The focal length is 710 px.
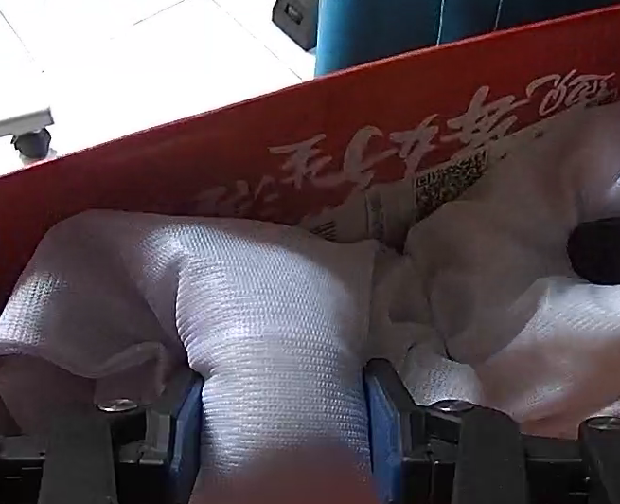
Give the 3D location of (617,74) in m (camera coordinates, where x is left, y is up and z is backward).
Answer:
(-0.096, 0.054, -0.200)

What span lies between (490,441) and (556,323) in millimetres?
90

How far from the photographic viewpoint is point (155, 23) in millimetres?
1072

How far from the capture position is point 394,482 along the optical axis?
0.098 metres

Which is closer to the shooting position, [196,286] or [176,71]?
[196,286]

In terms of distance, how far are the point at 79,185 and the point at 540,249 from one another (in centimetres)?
12.4

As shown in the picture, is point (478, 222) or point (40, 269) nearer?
point (40, 269)

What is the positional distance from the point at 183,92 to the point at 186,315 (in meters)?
0.906

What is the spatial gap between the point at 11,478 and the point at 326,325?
0.067 metres

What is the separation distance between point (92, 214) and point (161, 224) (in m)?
0.017

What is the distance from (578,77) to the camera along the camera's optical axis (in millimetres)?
193

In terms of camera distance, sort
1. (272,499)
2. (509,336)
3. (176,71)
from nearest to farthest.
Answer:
(272,499) < (509,336) < (176,71)

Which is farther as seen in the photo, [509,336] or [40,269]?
[509,336]

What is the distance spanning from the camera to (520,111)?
0.195 metres

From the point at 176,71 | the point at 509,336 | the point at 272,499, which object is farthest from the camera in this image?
the point at 176,71

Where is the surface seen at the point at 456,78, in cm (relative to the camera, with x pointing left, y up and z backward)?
(-3.7, 4.4, -17.4)

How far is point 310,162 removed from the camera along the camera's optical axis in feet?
0.575

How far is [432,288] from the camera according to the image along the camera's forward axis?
0.192 metres

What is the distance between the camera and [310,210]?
0.190m

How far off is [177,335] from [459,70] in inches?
3.74

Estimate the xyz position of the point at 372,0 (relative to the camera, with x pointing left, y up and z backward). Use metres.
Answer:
(-0.036, 0.141, -0.381)

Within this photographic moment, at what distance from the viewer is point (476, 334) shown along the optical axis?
0.595ft

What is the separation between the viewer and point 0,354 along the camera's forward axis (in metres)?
0.136
